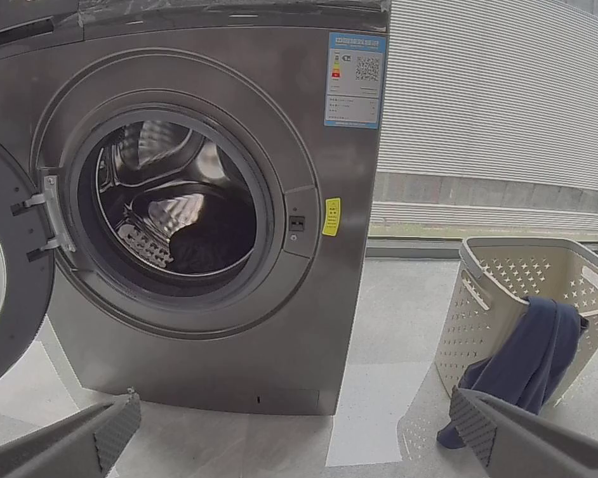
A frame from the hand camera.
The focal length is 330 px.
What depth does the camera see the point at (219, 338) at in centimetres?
55.0cm.
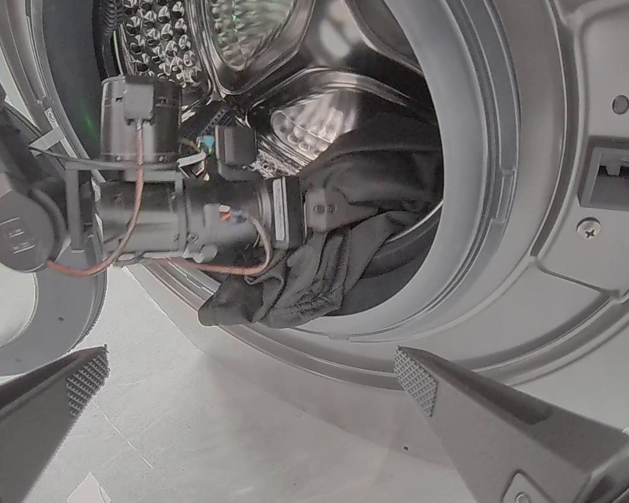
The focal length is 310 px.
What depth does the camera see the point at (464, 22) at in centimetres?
6.3cm.
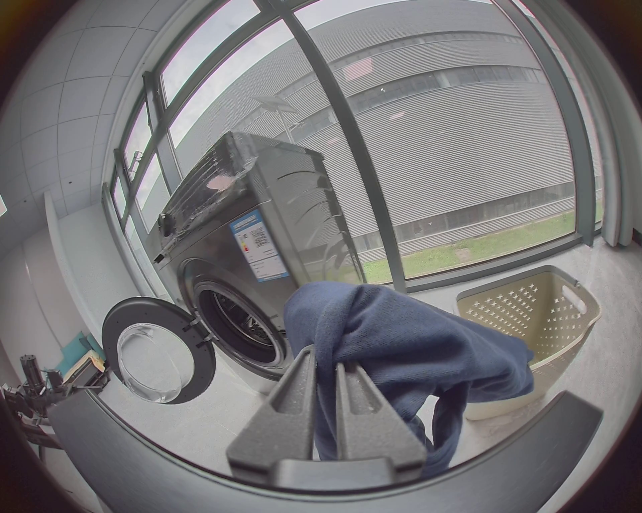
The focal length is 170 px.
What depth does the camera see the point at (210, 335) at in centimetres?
52.8cm.
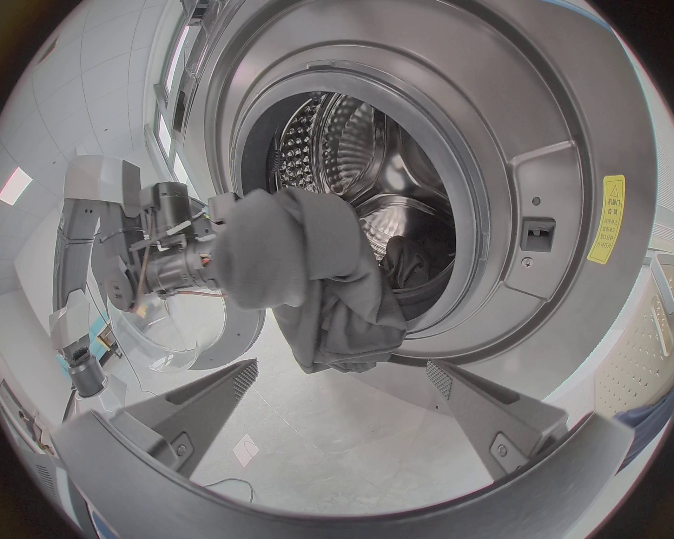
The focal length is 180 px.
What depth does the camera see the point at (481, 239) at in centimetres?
10.1cm.
